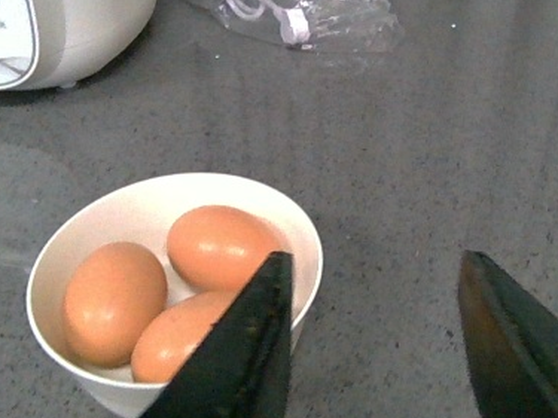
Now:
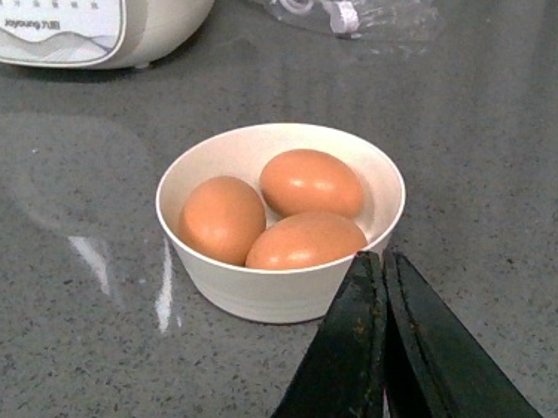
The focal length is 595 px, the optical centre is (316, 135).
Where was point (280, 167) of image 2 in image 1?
[188, 228]
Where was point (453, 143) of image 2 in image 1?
[400, 179]
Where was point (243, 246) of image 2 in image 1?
[130, 335]
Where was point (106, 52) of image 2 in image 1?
[20, 75]
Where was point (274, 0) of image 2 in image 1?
[222, 5]
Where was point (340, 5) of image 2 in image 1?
[289, 13]
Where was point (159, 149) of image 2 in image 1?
[72, 190]
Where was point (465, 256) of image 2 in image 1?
[399, 328]
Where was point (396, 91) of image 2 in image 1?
[344, 114]
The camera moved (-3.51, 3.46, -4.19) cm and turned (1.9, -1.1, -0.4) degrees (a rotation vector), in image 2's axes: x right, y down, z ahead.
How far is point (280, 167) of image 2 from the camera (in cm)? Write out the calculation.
Same point in image 1: (188, 228)
Lens distortion: small
With the camera's turn undone = (188, 228) rotated by (-1.9, 1.1, 0.4) degrees = (198, 247)
Shift in x = 198 - 280 = -82 px
Pixels from centre = 198 - 316 = -118 px
Depth = (focal length * move right - pixels from centre * move ahead) / shift = (595 * (-3.51) - (-118) * (-4.19)) / (-82) = (-2088.45 - 494.42) / (-82) = -2582.87 / (-82) = 31.5 cm
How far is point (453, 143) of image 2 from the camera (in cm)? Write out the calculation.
Same point in image 1: (400, 179)
Lens distortion: small
With the camera's turn undone = (400, 179) rotated by (-1.9, 1.1, 0.4) degrees = (412, 200)
Shift in y = 200 - 143 = 57 px
Pixels from centre = 200 - 135 = 65 px
Depth = (focal length * move down - pixels from centre * move ahead) / shift = (595 * 3.46 - 65 * (-4.19)) / 57 = (2058.7 - (-272.35)) / 57 = 2331.05 / 57 = 40.9 cm
